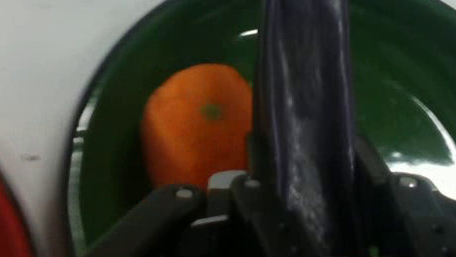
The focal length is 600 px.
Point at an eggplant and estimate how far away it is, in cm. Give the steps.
Position in the image: (304, 119)
Edge pixels: (259, 39), (348, 36)
Size in pixels = √((348 − 259)² + (39 − 36)²) = 89 px
Real size ≈ 2.5 cm
Depth = focal length × real size / size in pixels = 600 × 2.5 / 89 = 16.9 cm
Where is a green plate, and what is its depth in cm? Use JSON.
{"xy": [441, 91], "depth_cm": 30.1}
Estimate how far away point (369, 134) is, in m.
0.295
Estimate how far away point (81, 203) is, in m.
0.252
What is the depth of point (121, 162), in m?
0.277
